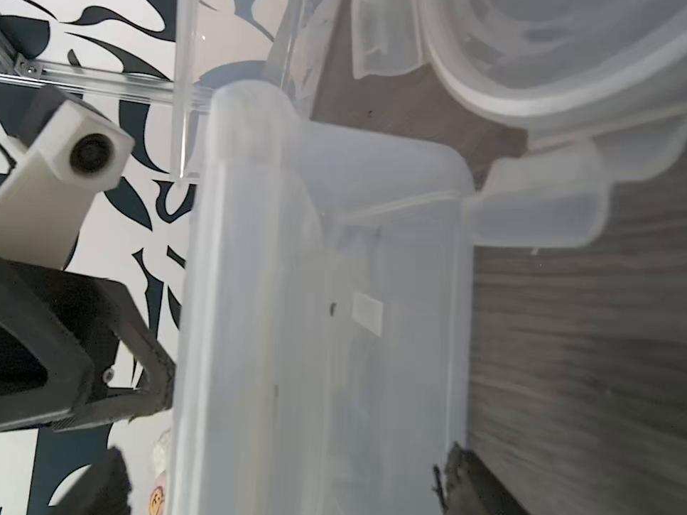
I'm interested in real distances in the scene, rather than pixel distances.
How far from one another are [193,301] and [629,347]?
0.089m

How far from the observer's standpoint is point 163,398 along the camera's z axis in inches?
7.77

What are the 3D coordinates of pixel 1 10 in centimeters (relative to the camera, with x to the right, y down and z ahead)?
(-46.9, -31.5, 58.9)

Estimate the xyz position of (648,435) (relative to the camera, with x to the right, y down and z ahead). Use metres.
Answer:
(0.053, 0.028, 0.091)

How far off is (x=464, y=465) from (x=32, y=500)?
85.8 cm

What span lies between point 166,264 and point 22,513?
395 mm

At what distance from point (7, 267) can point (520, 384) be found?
179 mm

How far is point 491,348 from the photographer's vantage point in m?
0.136

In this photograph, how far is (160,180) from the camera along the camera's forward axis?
0.808 meters

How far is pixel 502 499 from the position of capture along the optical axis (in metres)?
0.083

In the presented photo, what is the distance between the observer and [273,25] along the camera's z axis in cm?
29.6

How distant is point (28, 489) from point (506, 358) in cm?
84.2

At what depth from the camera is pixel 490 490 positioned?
0.279ft

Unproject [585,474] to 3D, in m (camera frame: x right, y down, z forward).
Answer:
(0.048, 0.040, 0.104)

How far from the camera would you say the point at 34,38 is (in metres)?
0.655

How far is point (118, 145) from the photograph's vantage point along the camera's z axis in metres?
0.212

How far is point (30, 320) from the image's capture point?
0.526ft
